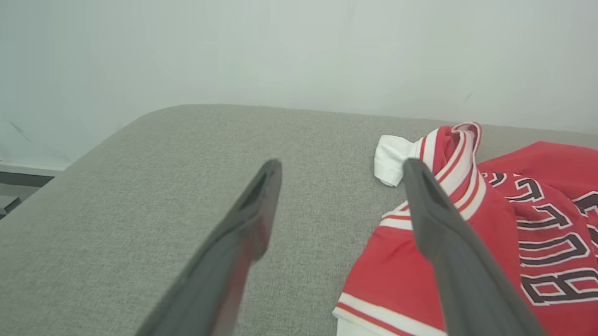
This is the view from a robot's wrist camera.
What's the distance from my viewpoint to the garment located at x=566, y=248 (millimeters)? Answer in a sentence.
The garment located at x=566, y=248 lies at roughly 214 mm from the camera.
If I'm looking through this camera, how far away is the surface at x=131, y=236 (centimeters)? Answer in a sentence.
The surface at x=131, y=236 is at a depth of 27.5 cm.
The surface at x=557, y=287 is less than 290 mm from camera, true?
yes
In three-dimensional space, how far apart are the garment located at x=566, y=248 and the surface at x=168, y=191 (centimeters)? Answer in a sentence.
A string stretched from the garment located at x=566, y=248 to the surface at x=168, y=191 would measure 34.8 cm.
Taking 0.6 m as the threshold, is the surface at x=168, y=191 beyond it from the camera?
no
